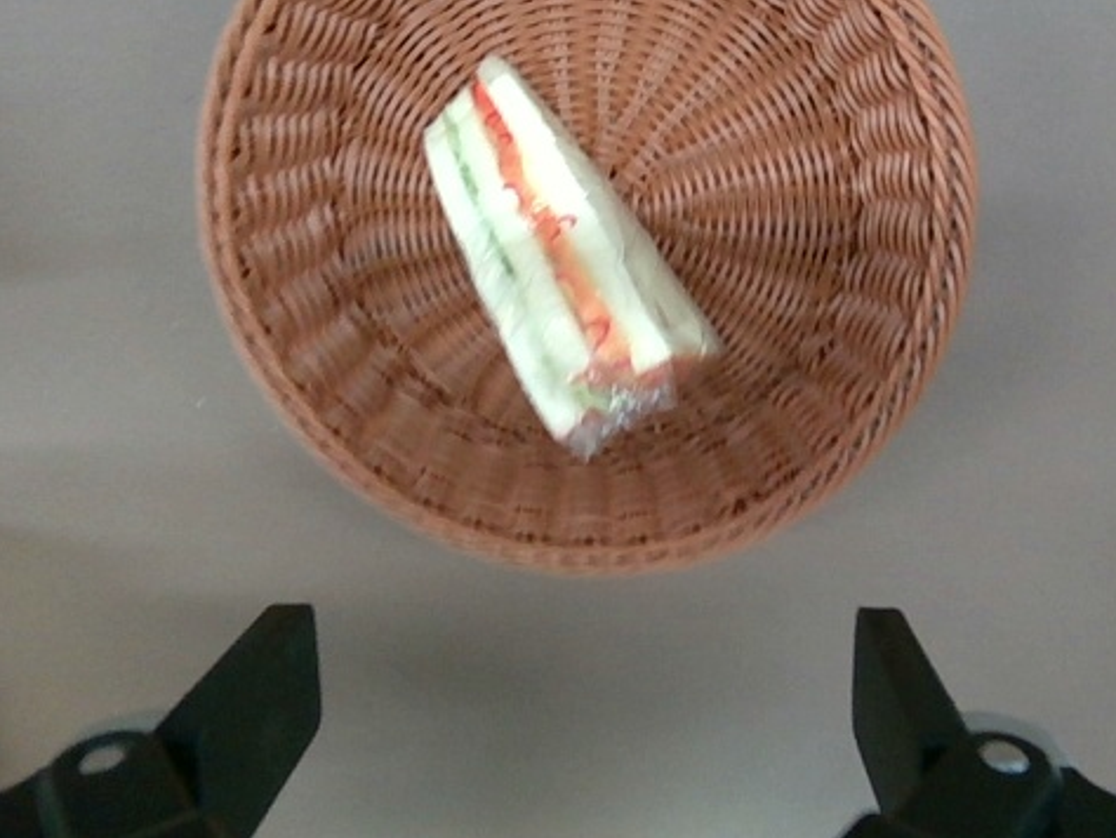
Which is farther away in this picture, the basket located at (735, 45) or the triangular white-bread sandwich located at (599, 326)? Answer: The basket is more distant.
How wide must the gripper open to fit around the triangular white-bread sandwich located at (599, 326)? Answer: Around 6 centimetres, I'd say.
